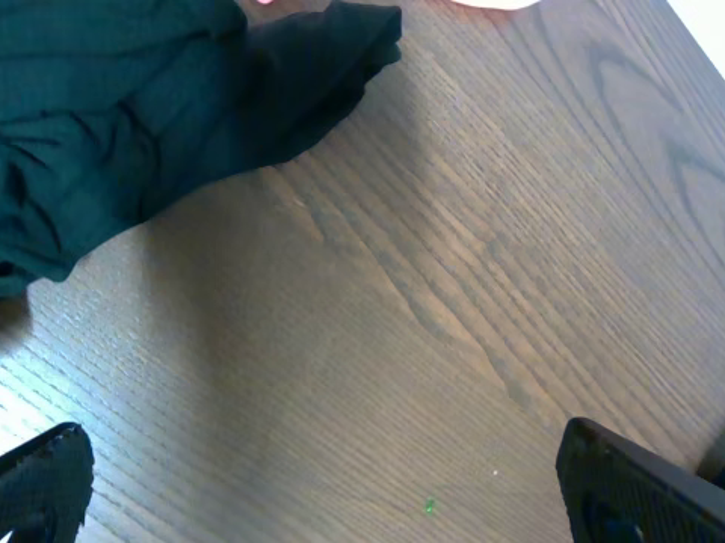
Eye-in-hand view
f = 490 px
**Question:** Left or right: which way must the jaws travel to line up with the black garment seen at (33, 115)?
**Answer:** left

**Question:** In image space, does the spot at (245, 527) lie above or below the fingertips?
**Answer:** below

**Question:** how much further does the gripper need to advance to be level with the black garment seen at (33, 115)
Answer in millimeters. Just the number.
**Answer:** 115

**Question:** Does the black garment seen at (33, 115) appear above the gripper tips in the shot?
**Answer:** yes

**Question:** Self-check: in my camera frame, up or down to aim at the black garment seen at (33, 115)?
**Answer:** up

